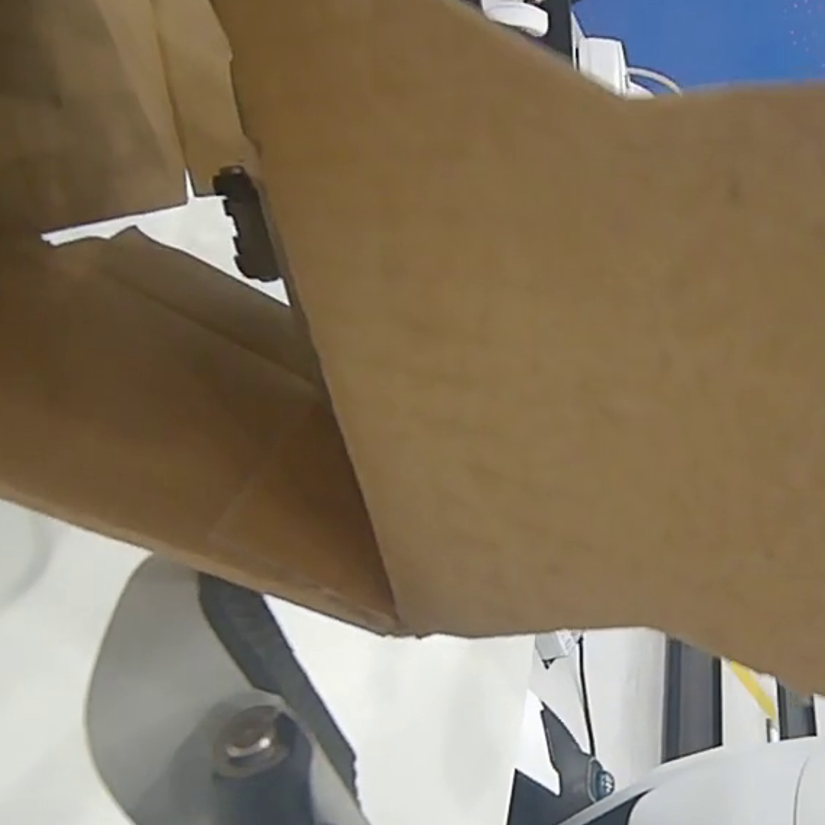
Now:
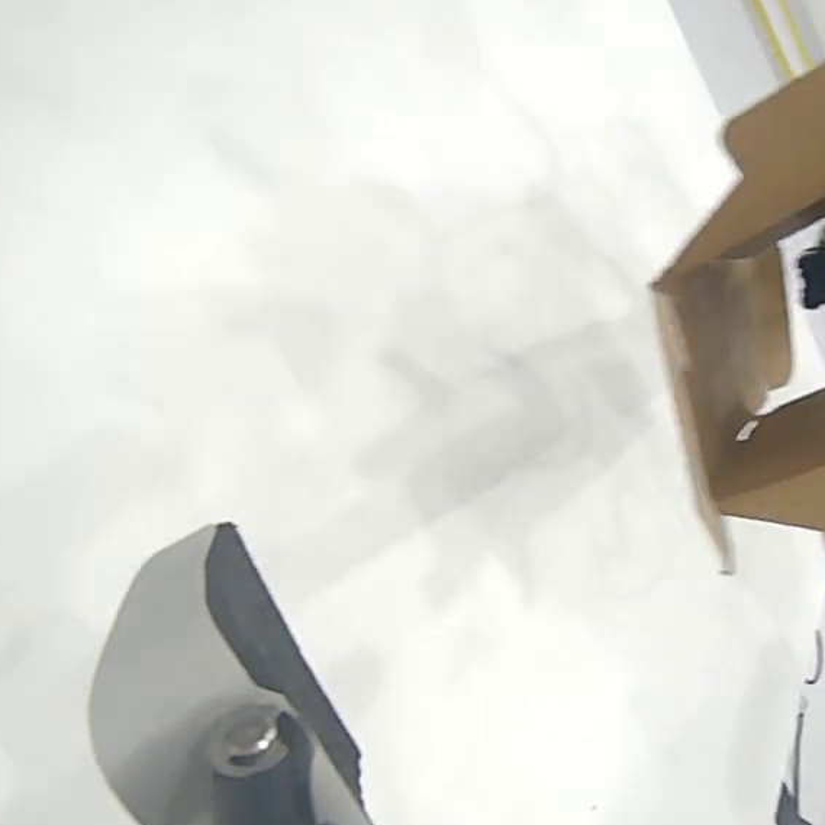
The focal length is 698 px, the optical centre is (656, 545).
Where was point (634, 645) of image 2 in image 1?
hidden
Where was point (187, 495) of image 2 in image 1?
out of view
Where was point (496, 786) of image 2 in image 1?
out of view
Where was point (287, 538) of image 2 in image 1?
out of view
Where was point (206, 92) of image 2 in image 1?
out of view
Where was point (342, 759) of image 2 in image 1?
on the gripper
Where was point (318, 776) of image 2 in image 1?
on the gripper
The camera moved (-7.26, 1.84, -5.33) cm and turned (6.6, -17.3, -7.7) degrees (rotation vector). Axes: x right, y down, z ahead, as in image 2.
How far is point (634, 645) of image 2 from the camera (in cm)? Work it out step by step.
Same point in image 1: hidden, so can't triangulate
Estimated depth ≈ 41.6 cm
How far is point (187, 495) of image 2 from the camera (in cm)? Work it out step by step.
Same point in image 1: out of view, so can't triangulate
Estimated depth ≈ 22.6 cm
